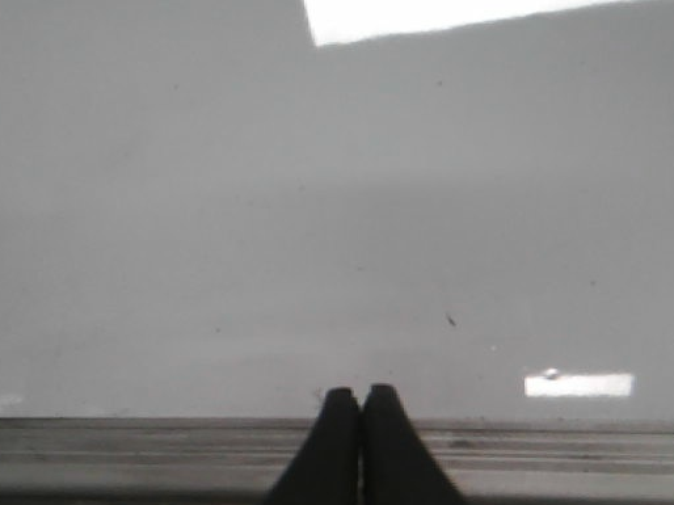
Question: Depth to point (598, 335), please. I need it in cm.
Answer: 16.0 centimetres

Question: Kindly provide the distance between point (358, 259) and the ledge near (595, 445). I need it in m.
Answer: 0.075 metres

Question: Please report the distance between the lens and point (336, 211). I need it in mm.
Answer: 173 millimetres

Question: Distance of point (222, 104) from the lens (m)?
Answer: 0.181 metres

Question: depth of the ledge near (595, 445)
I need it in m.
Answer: 0.155 metres

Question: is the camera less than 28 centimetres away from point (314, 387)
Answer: yep

